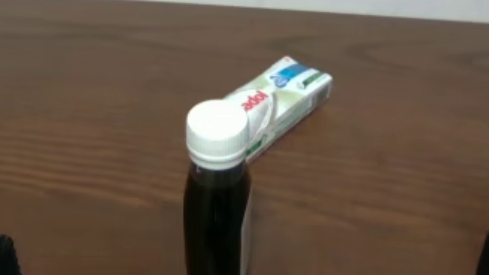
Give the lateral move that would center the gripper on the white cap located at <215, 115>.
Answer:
1.0cm left, roughly.
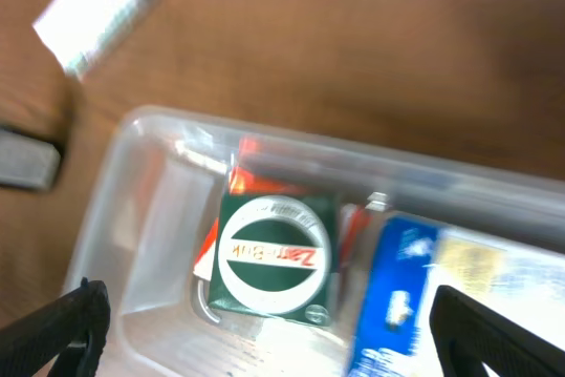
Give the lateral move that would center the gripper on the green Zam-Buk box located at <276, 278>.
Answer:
0.3cm right, roughly.
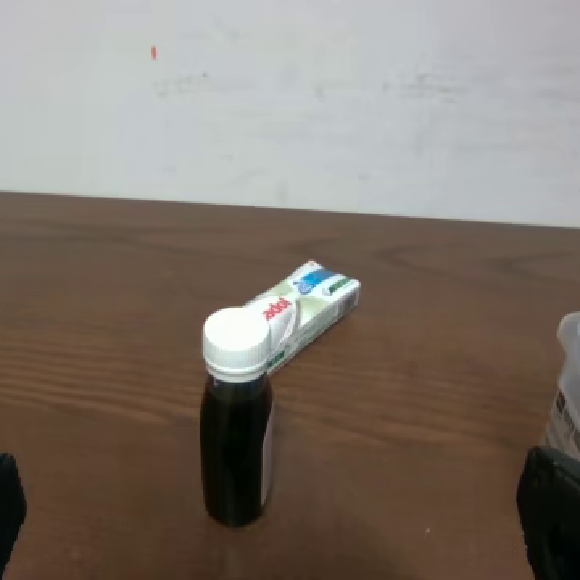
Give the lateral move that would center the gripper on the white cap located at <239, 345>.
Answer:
0.7cm left, roughly.
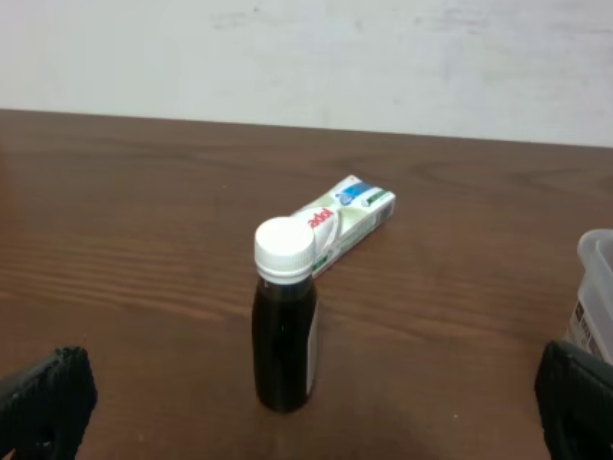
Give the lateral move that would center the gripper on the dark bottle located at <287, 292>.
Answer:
0.8cm left, roughly.
